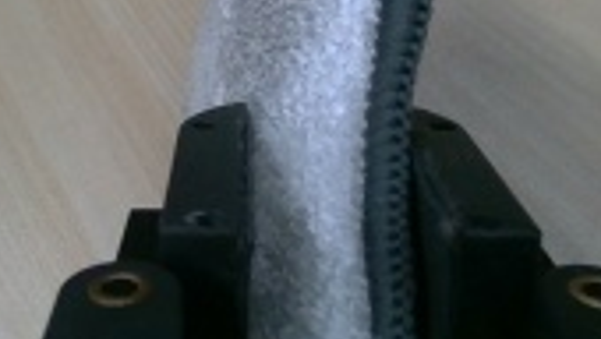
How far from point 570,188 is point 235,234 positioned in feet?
0.388

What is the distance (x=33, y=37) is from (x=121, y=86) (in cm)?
3.4

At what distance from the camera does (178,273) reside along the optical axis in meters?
0.074

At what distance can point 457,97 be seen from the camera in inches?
7.29

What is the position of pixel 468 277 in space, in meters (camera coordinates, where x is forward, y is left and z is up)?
(0.074, -0.015, -0.010)

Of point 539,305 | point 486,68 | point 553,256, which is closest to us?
point 539,305

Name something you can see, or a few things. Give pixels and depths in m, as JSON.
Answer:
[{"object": "insole", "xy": [305, 19], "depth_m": 0.097}]

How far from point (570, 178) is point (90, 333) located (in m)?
0.134

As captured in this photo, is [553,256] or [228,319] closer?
[228,319]

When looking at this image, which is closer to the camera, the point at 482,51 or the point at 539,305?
the point at 539,305

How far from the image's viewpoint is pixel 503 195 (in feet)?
0.262

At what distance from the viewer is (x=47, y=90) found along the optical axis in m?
0.202

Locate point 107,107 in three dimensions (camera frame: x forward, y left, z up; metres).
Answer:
(0.197, 0.050, 0.016)

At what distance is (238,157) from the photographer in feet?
0.287

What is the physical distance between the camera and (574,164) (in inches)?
6.87

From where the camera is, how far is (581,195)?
171 millimetres

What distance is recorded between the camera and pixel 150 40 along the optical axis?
0.672 ft
